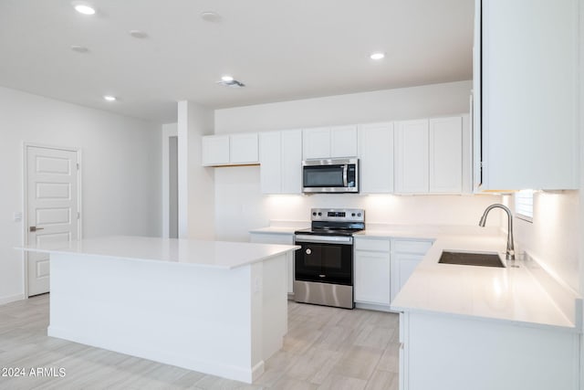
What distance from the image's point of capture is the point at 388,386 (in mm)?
2533

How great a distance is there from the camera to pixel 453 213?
14.4 feet

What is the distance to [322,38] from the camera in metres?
3.17

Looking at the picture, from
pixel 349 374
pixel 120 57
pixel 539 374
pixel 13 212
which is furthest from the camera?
pixel 13 212

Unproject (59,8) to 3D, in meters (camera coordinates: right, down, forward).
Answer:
(-1.63, -1.31, 2.66)

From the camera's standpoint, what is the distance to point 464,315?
1433 mm

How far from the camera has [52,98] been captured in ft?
16.6

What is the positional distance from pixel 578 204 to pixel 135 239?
11.2 feet

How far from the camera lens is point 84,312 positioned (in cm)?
331

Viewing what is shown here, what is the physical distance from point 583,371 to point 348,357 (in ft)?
6.33

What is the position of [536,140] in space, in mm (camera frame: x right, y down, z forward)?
(866, -194, 1346)

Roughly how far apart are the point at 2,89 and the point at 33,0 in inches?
103

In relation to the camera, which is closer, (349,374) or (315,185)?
(349,374)

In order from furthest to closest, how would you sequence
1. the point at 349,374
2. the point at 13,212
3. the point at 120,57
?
the point at 13,212 > the point at 120,57 > the point at 349,374

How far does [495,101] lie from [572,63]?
261 mm

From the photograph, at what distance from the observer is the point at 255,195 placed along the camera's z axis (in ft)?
18.0

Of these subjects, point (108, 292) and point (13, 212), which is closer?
point (108, 292)

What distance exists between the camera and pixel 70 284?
3385 millimetres

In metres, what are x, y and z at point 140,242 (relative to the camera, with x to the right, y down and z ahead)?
(-1.37, 0.43, 3.43)

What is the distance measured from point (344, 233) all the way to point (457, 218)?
131cm

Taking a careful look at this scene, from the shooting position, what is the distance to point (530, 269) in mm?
2232

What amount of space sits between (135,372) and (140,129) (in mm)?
4637

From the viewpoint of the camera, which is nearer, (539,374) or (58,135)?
(539,374)
